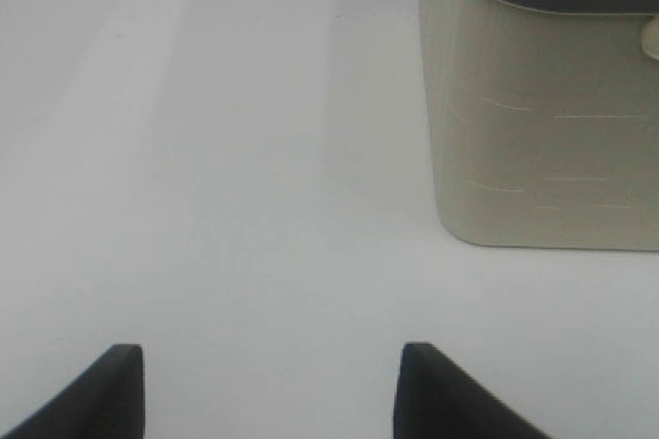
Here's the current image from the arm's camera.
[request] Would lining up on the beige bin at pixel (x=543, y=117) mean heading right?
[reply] yep
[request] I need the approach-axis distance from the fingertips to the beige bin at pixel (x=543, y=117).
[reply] 8.8 in
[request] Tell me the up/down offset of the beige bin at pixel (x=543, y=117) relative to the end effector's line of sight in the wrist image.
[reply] up: 0.4 in
